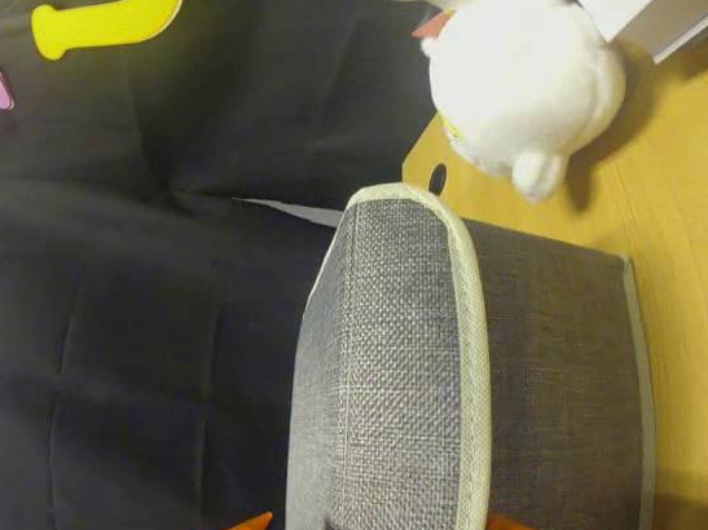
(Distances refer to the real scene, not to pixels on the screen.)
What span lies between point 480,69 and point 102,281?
1012 mm

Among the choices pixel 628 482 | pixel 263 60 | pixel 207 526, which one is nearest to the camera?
pixel 628 482

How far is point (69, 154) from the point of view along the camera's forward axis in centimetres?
90.7

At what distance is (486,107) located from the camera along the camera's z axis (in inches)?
10.36

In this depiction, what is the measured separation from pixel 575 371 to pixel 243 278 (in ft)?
3.035

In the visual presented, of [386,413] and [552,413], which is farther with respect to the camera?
[552,413]

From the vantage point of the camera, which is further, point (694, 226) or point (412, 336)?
point (694, 226)

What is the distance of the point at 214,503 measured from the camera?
2.515 ft

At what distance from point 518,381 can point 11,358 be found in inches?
45.13

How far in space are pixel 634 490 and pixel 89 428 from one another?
1.027 meters

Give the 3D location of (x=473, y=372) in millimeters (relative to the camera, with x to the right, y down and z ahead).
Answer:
(34, 34, 112)

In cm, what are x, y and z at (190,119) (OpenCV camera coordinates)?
(-32.7, -35.7, 78.5)

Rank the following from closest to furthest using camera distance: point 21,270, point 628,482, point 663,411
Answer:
point 628,482
point 663,411
point 21,270

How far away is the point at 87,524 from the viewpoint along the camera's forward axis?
0.658 m

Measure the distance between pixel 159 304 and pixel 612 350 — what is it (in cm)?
98.0

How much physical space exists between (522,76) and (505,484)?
25.6 centimetres

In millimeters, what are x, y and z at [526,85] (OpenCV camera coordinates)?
(102, -135, 230)

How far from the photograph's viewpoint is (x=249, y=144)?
0.856 meters

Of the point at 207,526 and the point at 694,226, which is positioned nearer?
the point at 694,226

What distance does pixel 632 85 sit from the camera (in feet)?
0.767

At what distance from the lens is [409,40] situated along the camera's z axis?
54.1 centimetres

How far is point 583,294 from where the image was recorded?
19.6cm

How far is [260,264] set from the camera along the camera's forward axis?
1039 mm
